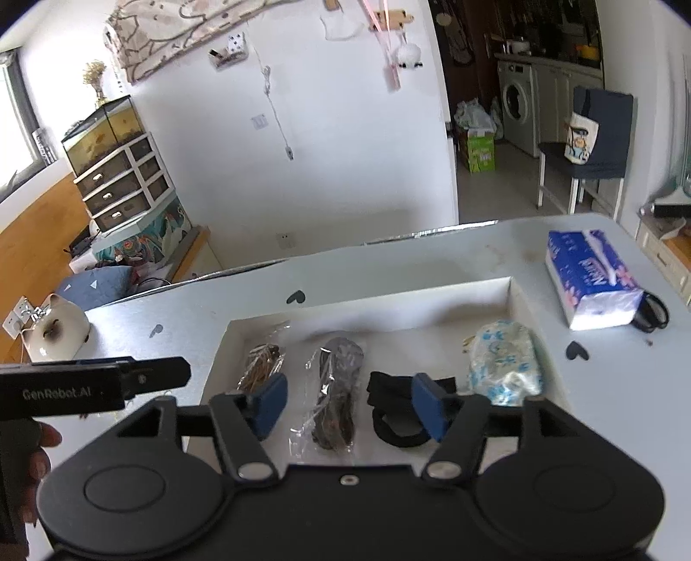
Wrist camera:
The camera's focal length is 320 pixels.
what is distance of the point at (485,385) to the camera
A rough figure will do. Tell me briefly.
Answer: Approximately 240 millimeters.
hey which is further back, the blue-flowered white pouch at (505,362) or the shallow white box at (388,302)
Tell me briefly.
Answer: the shallow white box
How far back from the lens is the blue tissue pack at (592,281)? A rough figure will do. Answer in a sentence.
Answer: Its depth is about 261 millimeters.
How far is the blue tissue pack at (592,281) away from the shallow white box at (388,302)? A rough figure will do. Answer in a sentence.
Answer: They're about 220 millimeters apart.
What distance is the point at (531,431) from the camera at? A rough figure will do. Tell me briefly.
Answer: About 66 millimeters from the camera.
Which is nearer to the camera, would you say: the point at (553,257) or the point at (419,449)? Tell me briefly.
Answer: The point at (419,449).
